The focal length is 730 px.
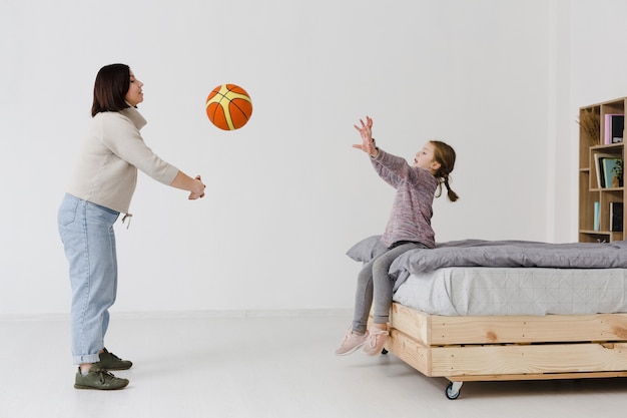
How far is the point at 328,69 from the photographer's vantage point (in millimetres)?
4793

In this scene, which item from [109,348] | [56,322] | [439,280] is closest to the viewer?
[439,280]

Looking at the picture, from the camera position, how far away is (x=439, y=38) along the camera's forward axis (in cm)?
496

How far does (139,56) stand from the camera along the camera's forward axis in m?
4.54

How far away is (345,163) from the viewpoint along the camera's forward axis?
15.7 feet

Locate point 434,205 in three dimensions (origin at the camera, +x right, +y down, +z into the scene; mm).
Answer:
(807, -20, 4906)

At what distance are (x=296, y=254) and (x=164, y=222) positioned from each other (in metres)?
0.86

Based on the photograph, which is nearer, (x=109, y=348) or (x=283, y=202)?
(x=109, y=348)

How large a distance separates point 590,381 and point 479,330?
645 millimetres

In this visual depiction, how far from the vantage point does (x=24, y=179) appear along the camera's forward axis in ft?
14.4

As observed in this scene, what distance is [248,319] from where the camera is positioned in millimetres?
4496

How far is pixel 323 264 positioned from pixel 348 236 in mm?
246

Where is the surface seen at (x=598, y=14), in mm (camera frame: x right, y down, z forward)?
(1845, -1258, 4750)

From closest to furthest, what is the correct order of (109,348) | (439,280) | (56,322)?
(439,280), (109,348), (56,322)

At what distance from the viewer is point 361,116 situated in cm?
484

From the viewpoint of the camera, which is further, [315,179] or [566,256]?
[315,179]

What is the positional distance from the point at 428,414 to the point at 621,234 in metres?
2.61

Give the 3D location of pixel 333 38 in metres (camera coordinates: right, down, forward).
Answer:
(0.13, -1.11, 4.80)

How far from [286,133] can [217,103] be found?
5.63 feet

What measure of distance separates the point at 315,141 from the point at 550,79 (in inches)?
68.7

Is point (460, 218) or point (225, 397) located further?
point (460, 218)

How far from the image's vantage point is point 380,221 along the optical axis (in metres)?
4.82

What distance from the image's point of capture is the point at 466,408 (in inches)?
92.2
